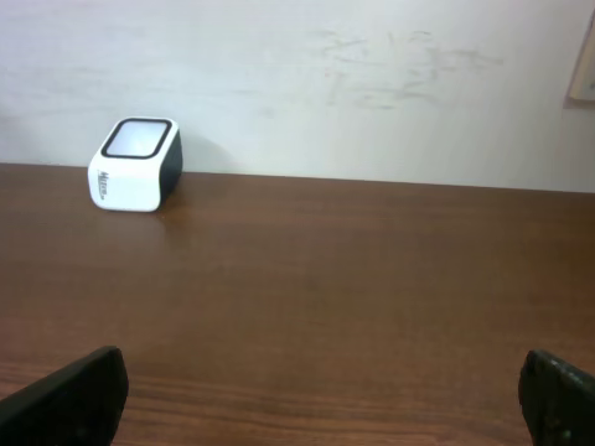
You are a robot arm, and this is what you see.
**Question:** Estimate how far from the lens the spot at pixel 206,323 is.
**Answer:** 35.0 cm

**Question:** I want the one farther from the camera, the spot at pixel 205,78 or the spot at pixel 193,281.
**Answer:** The spot at pixel 205,78

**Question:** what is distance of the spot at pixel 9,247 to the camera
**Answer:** 45.4 cm

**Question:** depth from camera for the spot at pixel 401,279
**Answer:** 40.6 cm

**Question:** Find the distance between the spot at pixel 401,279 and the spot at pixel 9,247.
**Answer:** 42.3 cm

